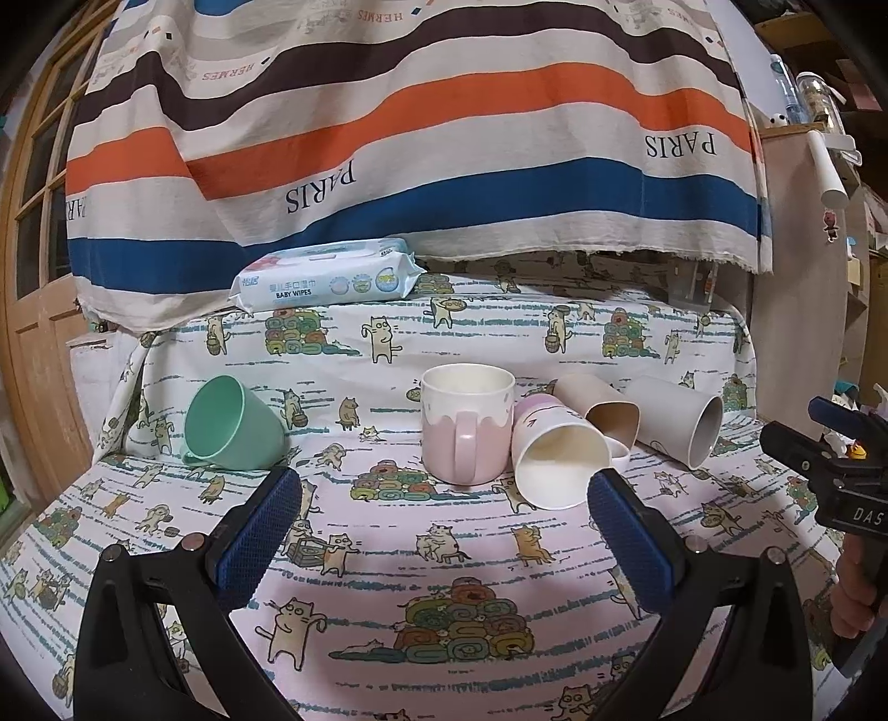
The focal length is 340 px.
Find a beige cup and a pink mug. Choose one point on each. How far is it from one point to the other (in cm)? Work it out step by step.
Beige cup: at (587, 394), depth ≈ 33.1 cm
Pink mug: at (467, 399), depth ≈ 26.1 cm
Offset across the image ≈ 13.1 cm
Depth offset = 33.1 − 26.1 = 7.0 cm
Straight-line distance = √(offset across the image² + depth offset²) = √(13.1² + 7.0²) = 14.9 cm
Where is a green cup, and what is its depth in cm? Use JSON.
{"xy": [223, 416], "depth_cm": 31.3}
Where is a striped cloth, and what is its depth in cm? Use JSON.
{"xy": [236, 131], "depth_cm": 27.7}
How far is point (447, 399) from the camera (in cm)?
26.5
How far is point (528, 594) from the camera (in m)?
0.174
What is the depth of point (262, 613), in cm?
14.5
